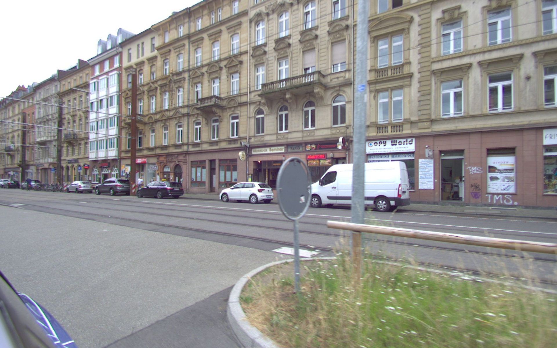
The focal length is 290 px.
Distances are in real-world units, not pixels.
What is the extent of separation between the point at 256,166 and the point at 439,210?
1489 cm

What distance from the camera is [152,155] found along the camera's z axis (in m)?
33.6

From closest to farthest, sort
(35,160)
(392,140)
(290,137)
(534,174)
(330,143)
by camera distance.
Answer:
(534,174), (392,140), (330,143), (290,137), (35,160)

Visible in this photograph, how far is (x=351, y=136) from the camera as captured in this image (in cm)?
1997

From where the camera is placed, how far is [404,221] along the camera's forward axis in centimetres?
1012

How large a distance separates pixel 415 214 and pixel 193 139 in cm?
2305

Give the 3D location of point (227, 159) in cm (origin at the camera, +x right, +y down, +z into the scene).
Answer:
(-433, -125, 2694)

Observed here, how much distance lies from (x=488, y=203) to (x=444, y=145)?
3.77m

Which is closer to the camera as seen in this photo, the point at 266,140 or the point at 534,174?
the point at 534,174

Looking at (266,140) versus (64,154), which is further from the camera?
(64,154)

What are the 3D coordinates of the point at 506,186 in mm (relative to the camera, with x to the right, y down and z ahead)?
(12366, 681, 15400)

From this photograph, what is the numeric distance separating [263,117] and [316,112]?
5.21 m

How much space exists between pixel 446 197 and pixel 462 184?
52.8 inches

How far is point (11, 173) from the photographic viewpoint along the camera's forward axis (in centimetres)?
6500

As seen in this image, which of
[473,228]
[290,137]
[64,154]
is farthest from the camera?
[64,154]

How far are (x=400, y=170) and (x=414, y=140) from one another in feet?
16.7

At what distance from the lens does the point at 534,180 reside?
47.7 feet

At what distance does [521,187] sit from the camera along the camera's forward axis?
14.9 meters

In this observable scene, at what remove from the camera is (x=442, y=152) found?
679 inches

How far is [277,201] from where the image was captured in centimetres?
2105

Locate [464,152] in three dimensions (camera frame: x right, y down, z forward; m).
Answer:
(12.93, -1.31, 19.64)

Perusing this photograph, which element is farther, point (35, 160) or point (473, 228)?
point (35, 160)

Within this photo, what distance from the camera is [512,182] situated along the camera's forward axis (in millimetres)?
15273
